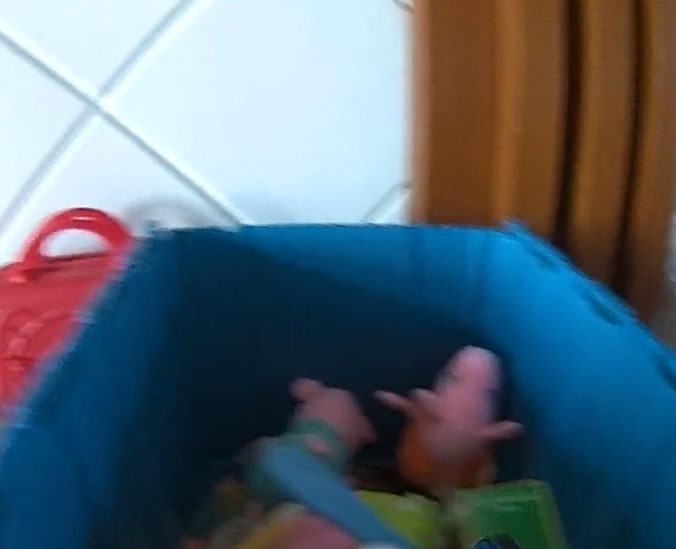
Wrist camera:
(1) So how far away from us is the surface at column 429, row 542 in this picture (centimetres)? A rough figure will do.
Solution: 36 centimetres
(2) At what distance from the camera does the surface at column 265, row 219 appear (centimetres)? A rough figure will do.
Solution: 83 centimetres
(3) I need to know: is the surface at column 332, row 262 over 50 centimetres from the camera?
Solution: yep
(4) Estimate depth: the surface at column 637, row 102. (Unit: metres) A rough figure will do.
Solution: 0.80 metres
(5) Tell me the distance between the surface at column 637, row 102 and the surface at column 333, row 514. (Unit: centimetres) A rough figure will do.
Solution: 82 centimetres
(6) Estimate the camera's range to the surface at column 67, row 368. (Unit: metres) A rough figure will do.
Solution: 0.29 metres
